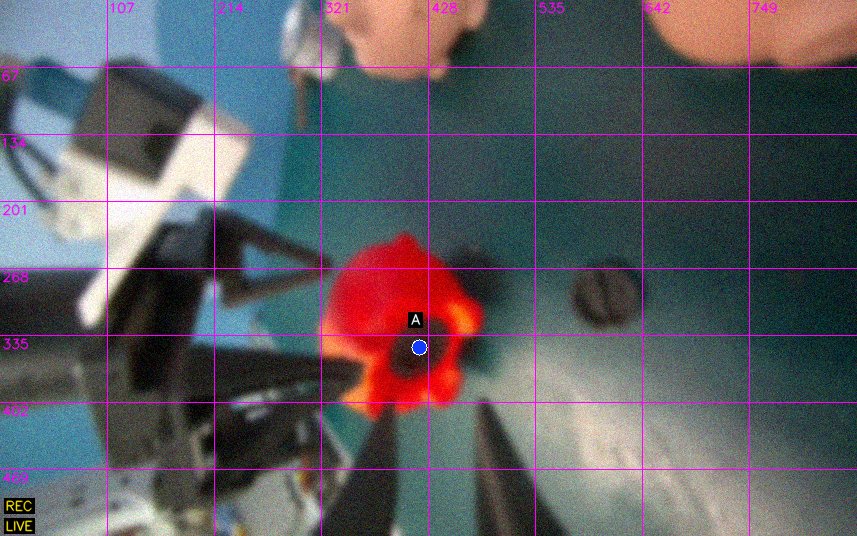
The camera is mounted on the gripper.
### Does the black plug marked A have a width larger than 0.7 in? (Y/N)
Y

